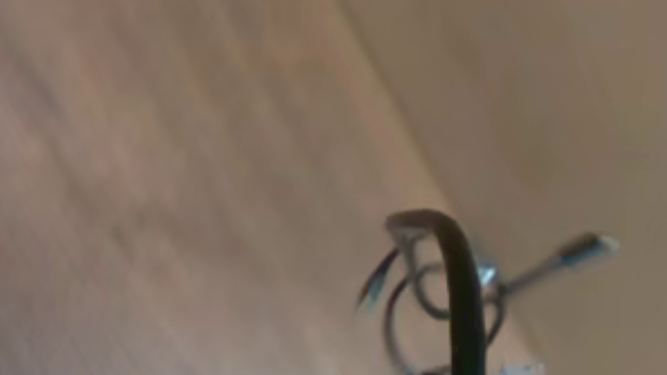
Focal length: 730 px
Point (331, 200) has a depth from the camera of 59.8 cm.
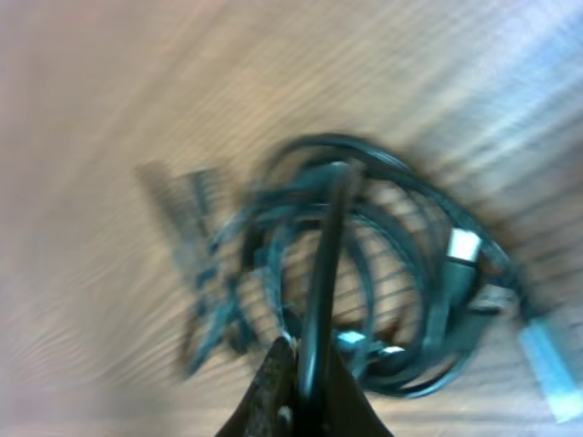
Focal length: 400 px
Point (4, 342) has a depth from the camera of 56.1 cm.
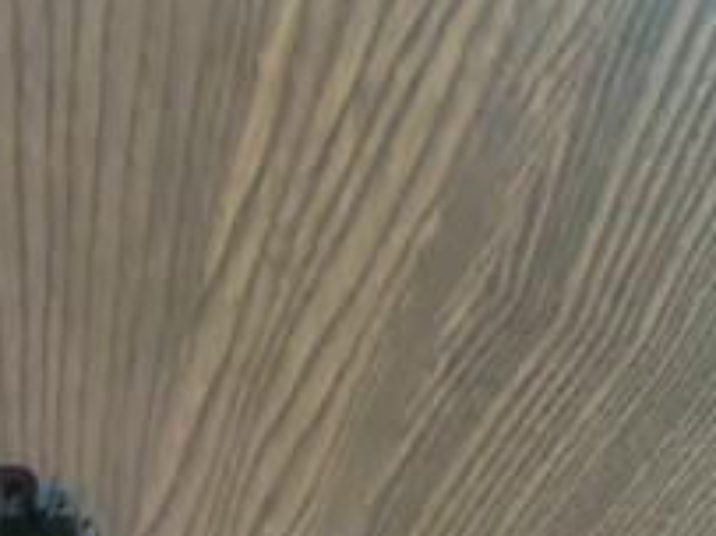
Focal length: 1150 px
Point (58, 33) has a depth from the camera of 31.7 cm.
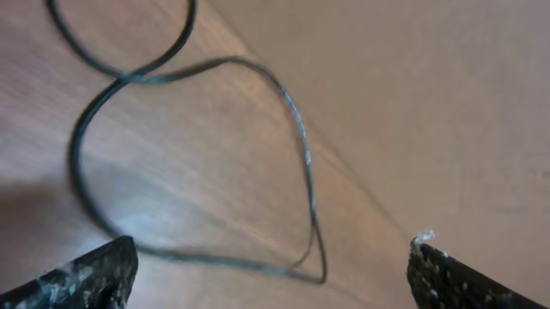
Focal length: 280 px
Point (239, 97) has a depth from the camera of 27.5 cm.
